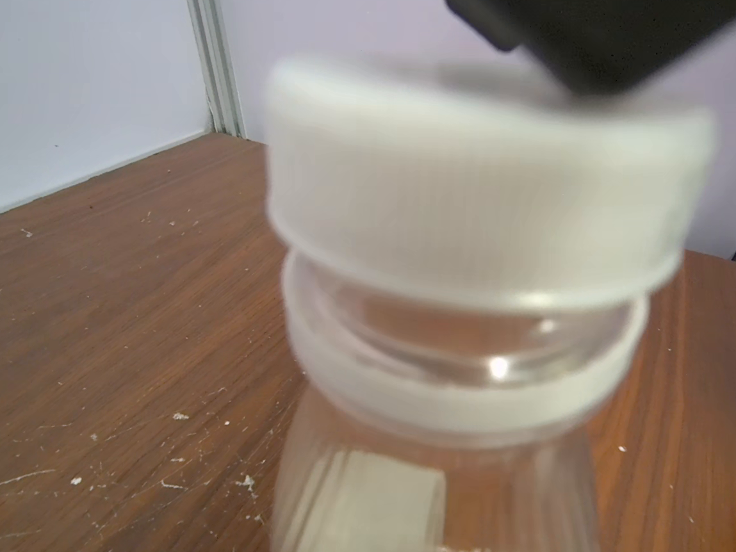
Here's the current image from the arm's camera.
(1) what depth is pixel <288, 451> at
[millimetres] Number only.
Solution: 245
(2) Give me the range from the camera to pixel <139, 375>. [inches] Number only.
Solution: 11.9
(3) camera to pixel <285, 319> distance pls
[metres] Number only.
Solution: 0.347
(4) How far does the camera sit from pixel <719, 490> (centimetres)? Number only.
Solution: 21.7
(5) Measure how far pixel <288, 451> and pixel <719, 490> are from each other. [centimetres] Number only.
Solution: 25.3
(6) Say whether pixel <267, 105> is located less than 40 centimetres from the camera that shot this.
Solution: no
